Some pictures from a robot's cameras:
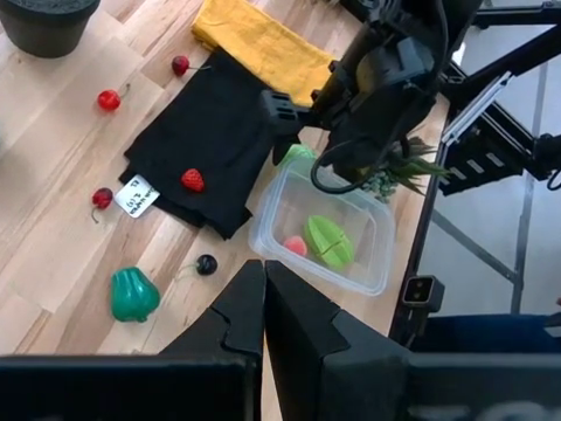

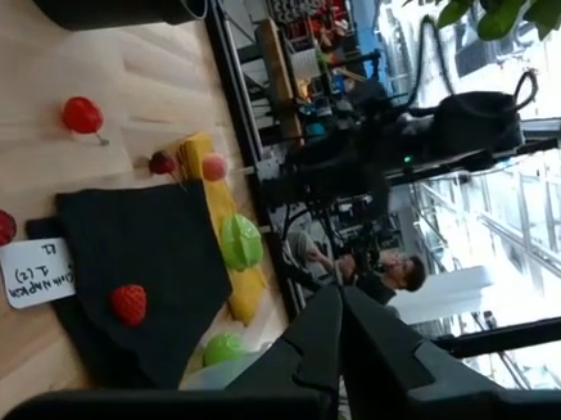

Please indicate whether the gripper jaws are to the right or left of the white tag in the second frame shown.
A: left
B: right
B
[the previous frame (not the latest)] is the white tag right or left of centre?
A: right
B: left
B
